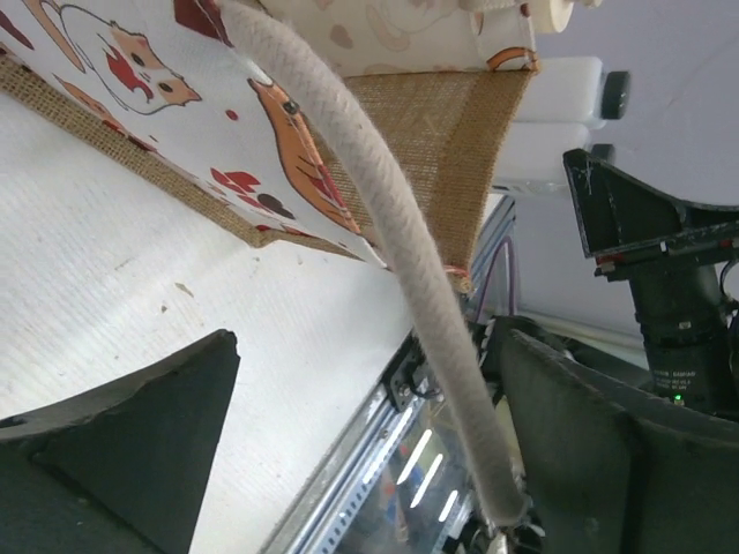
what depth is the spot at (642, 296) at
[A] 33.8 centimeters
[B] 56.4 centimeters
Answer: [A] 33.8 centimeters
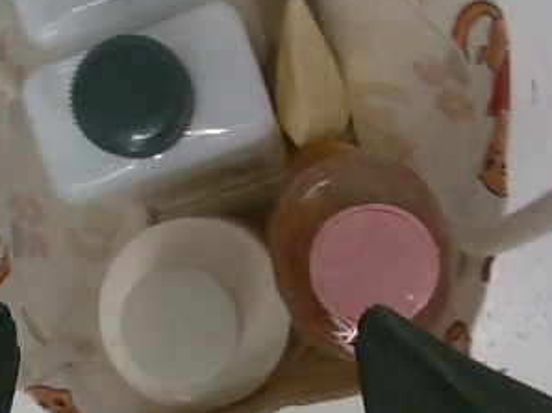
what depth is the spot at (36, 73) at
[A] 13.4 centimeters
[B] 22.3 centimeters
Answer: [B] 22.3 centimeters
